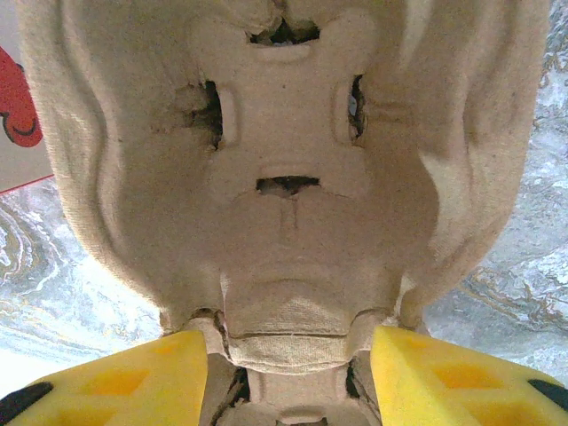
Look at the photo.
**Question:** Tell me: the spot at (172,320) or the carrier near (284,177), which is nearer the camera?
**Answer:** The spot at (172,320).

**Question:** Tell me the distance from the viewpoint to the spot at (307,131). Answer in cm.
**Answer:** 11.4 centimetres.

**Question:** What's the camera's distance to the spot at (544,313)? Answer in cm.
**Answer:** 16.7 centimetres.

